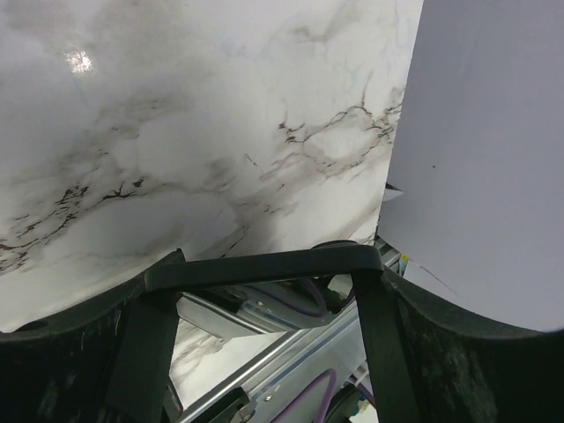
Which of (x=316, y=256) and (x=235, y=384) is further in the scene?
(x=235, y=384)

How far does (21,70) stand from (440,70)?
0.226 m

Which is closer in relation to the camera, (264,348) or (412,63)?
(412,63)

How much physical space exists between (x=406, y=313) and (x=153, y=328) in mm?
76

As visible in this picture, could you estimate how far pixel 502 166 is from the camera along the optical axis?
22.9cm

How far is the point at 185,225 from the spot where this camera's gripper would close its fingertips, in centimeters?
4.0

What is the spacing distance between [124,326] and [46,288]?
6.0cm

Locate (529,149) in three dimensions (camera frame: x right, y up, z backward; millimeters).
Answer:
(150, 39, -209)

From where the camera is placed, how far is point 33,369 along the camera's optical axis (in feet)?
0.188

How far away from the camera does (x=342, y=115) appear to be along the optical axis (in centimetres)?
17.7

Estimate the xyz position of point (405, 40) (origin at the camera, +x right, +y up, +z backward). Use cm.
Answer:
(6.2, 8.8, -17.5)

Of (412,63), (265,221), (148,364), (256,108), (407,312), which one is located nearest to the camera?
(407,312)

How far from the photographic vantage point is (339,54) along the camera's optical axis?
15.2 cm

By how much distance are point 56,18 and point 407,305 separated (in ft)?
0.372

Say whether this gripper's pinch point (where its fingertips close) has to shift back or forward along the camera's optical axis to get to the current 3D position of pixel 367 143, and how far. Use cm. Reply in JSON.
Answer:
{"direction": "forward", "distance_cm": 5.8}

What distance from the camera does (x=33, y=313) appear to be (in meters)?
0.129

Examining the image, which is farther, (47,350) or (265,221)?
(265,221)

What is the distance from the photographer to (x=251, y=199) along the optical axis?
0.560 feet

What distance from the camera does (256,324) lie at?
148 millimetres

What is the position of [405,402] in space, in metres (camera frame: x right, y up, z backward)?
(0.030, -0.047, -0.085)

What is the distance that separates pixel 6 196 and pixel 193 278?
62 mm

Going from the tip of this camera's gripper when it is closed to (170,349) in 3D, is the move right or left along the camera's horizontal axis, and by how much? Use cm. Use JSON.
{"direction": "left", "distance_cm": 3.5}

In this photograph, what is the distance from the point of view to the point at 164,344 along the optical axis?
0.117m

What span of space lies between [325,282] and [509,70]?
173 millimetres

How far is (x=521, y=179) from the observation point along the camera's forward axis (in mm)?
223

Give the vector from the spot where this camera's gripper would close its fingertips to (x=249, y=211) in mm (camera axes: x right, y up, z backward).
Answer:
(-11, 20, -26)

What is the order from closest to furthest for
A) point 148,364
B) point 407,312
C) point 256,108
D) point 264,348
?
point 407,312, point 148,364, point 256,108, point 264,348
